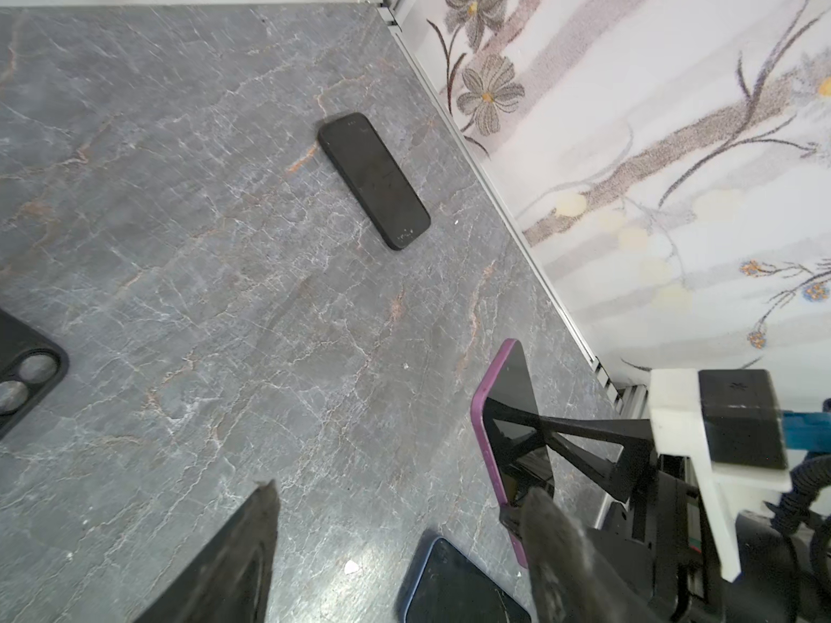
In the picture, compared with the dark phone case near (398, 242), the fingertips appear lower.
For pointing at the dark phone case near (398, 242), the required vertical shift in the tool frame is down.
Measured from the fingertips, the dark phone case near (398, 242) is 0.325 meters away.
